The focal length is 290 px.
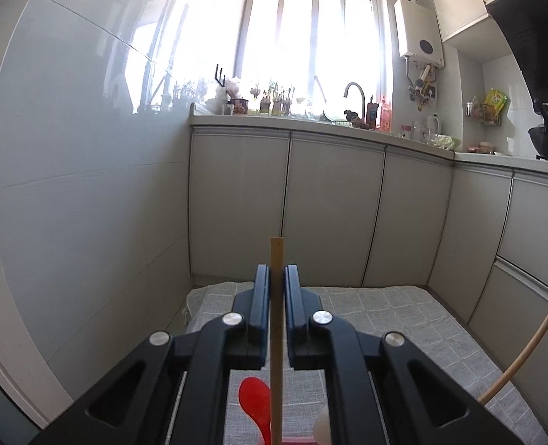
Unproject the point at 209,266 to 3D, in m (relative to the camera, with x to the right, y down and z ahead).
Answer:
(-0.273, 0.187, 0.974)

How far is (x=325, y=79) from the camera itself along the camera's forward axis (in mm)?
1302

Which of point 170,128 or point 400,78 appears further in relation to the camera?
point 400,78

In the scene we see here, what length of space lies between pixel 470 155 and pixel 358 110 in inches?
25.97

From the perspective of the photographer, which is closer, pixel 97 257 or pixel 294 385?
pixel 294 385

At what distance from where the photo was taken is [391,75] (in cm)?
119.9

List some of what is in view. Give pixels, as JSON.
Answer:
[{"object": "thin square-ended bamboo chopstick", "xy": [276, 340]}]

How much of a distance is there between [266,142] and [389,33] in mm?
1316

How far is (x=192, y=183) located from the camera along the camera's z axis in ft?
2.891

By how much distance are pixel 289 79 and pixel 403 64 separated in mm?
797

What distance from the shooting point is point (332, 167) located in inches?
33.76

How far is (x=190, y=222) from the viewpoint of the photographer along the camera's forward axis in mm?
924

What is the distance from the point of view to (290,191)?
0.884 metres

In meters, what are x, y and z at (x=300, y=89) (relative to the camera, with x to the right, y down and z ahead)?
(0.164, -0.832, 1.320)

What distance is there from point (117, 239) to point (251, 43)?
58.14 inches

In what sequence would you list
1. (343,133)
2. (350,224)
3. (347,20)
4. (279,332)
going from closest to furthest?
(279,332) < (343,133) < (350,224) < (347,20)

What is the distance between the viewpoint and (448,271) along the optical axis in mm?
844

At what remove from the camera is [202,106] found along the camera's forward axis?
88.8cm
